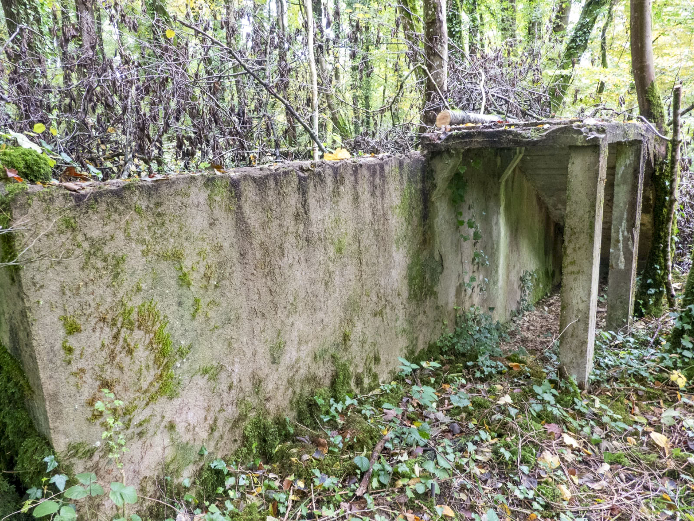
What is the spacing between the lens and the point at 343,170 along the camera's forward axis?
372cm

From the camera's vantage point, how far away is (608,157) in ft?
21.5

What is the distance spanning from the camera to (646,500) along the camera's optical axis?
10.6 feet

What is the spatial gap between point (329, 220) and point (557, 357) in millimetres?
3465

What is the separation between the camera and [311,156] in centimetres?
590

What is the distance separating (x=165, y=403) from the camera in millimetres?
2629

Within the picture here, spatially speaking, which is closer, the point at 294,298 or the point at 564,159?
the point at 294,298

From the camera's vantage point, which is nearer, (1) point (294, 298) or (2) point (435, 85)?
(1) point (294, 298)

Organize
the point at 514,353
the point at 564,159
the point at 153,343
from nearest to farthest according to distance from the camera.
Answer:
the point at 153,343
the point at 514,353
the point at 564,159

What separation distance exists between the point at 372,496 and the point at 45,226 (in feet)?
8.57

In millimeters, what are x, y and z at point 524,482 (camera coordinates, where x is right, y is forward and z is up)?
(1341, 3313, -1679)

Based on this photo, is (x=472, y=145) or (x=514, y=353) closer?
(x=472, y=145)

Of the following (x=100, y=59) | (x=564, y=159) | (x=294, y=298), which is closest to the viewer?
(x=294, y=298)

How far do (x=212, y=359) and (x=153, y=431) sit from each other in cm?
53

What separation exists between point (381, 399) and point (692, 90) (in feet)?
43.0

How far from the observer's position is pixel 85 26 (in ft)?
15.4

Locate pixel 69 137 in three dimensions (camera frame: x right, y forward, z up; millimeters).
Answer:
(-2514, 3949, 1113)

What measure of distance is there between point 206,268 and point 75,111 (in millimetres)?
2775

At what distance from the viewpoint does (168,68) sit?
4607mm

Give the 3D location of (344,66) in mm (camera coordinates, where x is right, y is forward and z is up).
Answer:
(-42, 7230, 3203)

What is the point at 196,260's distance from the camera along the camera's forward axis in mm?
2721

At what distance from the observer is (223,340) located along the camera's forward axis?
9.57ft

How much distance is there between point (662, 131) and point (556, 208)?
2.06m
